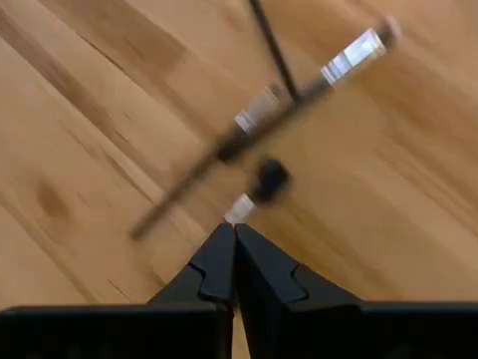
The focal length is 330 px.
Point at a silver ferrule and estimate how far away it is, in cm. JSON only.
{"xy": [365, 49], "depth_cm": 20.0}
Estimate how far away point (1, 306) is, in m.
0.24
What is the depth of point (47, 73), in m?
0.26
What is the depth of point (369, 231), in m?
0.19
